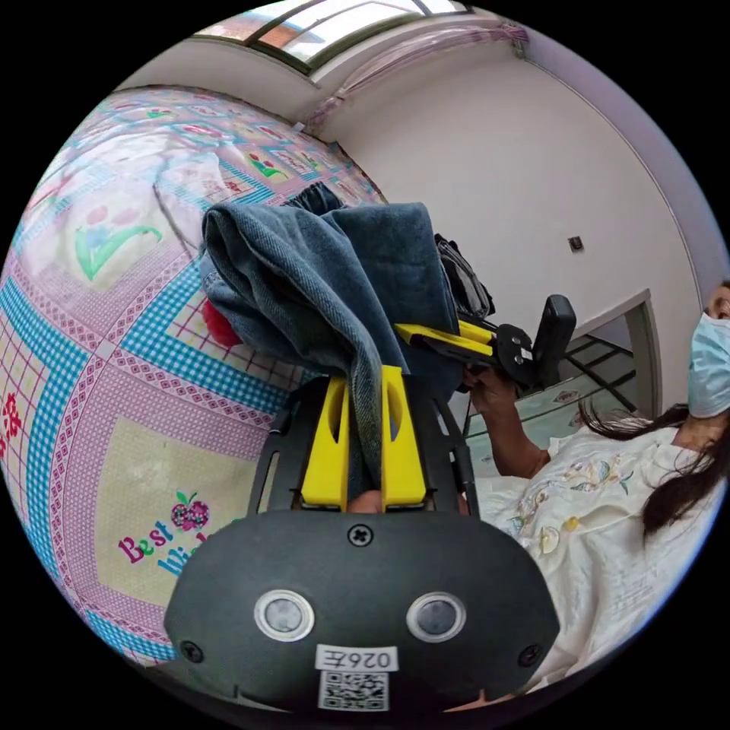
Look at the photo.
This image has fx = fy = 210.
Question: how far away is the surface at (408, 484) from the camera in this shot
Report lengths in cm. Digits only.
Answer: 6.5

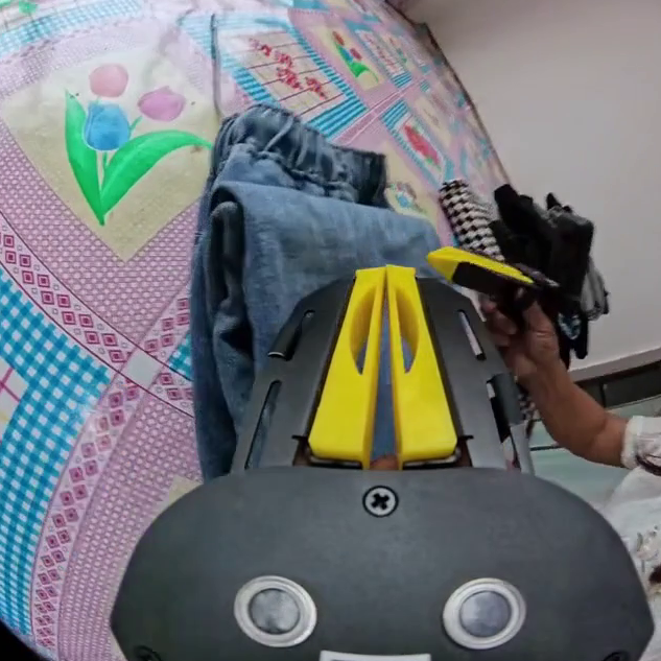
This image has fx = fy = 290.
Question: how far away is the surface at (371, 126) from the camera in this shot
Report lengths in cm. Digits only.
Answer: 40.4

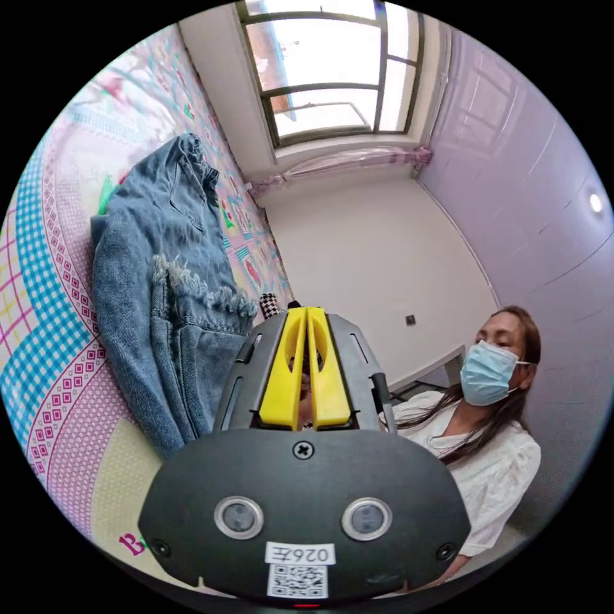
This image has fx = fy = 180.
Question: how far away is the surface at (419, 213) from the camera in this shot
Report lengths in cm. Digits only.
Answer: 176.1

